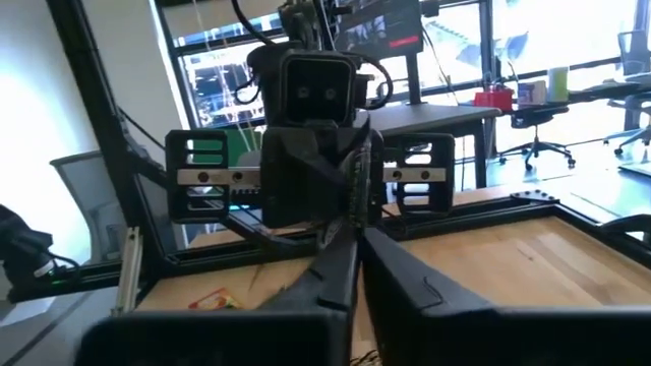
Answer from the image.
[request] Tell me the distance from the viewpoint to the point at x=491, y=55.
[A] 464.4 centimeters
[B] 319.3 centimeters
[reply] [B] 319.3 centimeters
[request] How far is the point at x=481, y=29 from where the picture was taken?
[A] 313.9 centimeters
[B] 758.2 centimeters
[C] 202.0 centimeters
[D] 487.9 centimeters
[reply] [A] 313.9 centimeters
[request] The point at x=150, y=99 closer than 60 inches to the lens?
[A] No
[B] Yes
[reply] [A] No
